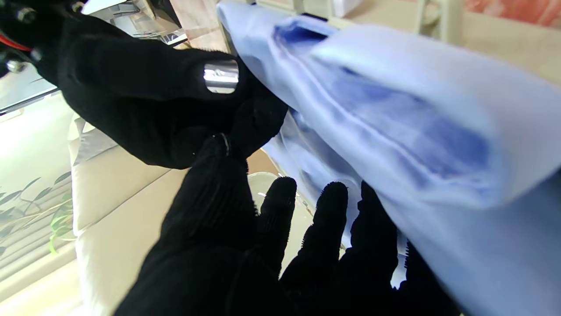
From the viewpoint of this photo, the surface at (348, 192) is 14.3 cm away.
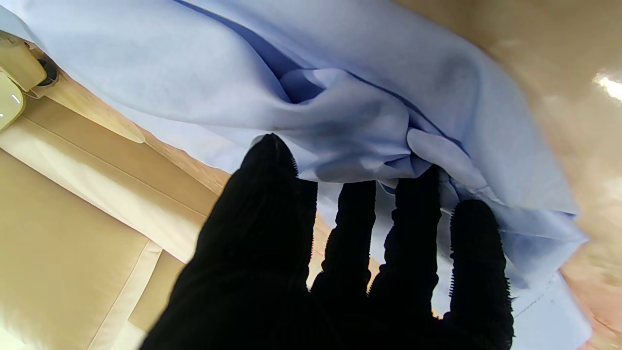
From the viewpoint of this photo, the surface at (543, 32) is 7.1 cm away.
